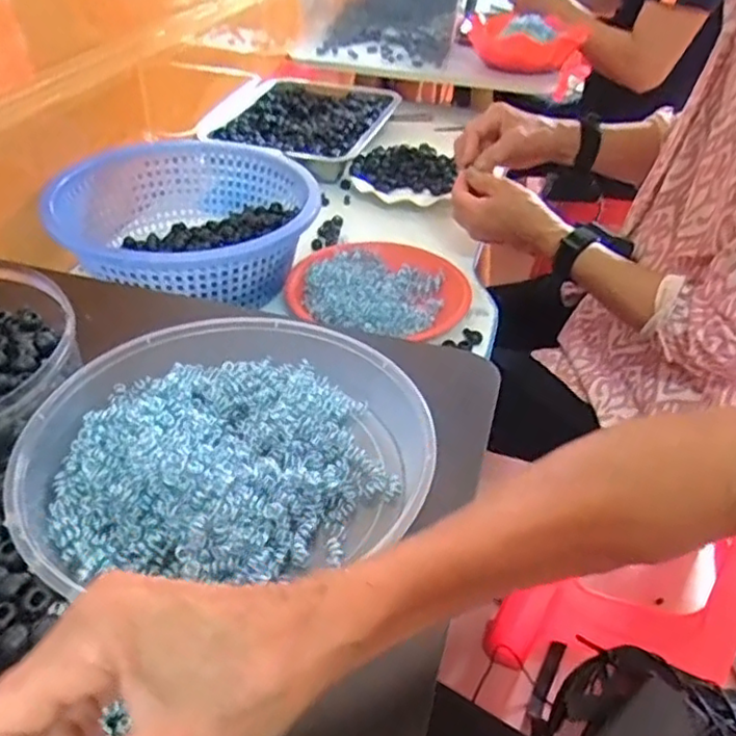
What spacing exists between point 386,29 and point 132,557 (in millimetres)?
1444

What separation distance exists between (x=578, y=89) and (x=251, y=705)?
2.122 meters

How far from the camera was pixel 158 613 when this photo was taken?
0.226 m

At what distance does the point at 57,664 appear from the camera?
0.714 ft

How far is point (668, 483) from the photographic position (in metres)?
0.294

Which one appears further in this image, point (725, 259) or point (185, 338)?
point (725, 259)

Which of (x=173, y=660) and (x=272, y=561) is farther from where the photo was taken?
(x=272, y=561)

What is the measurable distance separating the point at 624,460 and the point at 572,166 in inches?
26.05

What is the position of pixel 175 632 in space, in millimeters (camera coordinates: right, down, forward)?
(-63, 87, 224)

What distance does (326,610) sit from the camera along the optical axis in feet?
0.800

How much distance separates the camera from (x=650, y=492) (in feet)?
0.955

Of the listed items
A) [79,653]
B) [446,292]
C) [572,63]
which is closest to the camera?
[79,653]

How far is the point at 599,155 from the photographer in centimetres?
90.1

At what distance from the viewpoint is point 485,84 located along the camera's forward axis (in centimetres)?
124.5

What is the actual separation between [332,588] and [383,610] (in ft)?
0.066

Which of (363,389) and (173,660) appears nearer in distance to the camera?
(173,660)

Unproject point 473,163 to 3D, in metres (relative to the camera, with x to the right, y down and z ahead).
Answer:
(0.127, -0.245, 0.820)

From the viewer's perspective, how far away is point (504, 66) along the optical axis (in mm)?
1306

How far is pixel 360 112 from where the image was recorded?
1093 mm

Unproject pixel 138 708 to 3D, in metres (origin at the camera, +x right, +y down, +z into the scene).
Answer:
(-0.073, 0.109, 0.218)

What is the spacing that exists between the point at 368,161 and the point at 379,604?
847 millimetres

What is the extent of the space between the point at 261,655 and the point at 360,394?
0.262 m

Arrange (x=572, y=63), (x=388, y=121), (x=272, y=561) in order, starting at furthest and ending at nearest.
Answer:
(x=572, y=63) > (x=388, y=121) > (x=272, y=561)
